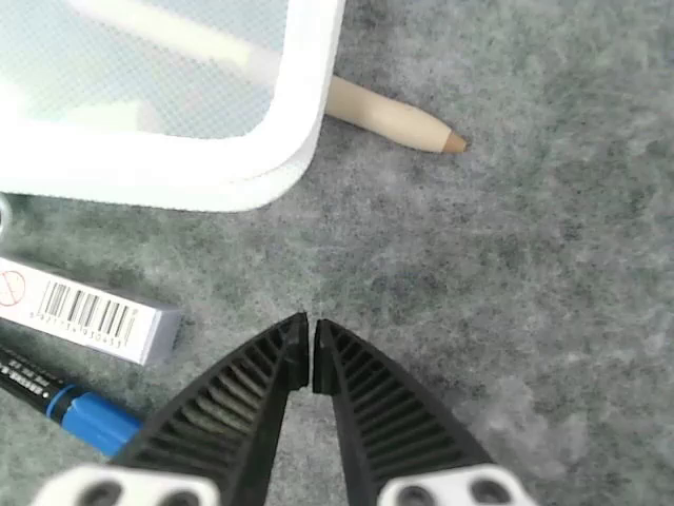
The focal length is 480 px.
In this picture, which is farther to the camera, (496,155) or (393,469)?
(496,155)

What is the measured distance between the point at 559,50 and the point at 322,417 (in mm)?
124

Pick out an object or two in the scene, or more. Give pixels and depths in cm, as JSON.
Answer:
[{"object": "pencil", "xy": [390, 117], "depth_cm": 13.4}]

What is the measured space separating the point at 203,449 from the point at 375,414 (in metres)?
0.033

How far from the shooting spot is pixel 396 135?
0.136m

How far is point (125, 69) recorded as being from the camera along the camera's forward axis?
0.151 metres

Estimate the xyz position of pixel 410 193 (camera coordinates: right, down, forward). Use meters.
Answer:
(0.023, -0.016, 0.138)

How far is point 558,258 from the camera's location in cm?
13.1

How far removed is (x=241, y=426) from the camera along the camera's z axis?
92 mm

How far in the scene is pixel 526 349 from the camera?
130 mm

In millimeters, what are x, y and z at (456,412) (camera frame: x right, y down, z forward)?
(35, 45, 132)

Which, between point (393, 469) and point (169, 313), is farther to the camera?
point (169, 313)

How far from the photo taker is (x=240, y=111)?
145 millimetres

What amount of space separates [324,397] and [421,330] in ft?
0.111

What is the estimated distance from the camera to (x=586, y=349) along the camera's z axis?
0.420ft

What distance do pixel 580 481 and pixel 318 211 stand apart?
0.333 ft

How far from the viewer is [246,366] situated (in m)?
0.107
